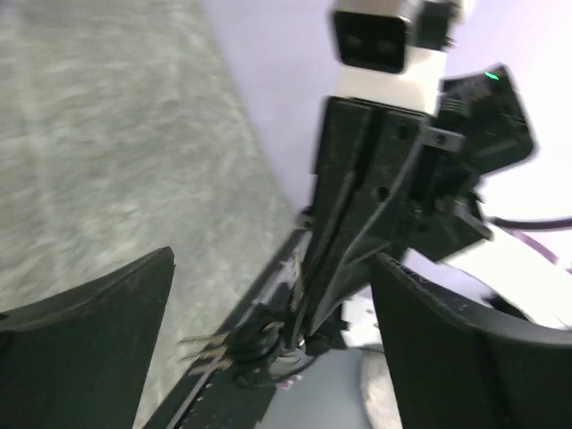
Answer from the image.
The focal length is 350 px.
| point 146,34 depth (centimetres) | 50.8 |
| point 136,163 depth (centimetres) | 44.2 |
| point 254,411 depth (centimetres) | 51.6 |
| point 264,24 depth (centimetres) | 66.1 |
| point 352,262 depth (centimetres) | 19.2 |
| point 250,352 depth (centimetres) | 16.3 |
